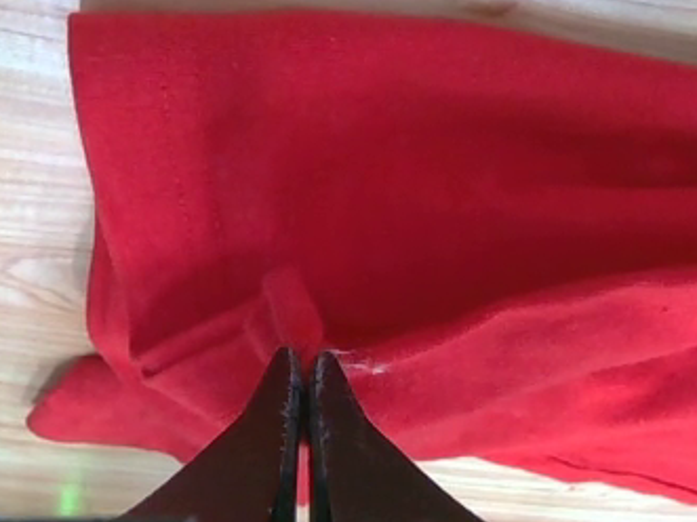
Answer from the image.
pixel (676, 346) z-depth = 200 millimetres
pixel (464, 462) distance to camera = 303 millimetres
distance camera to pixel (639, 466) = 301 millimetres
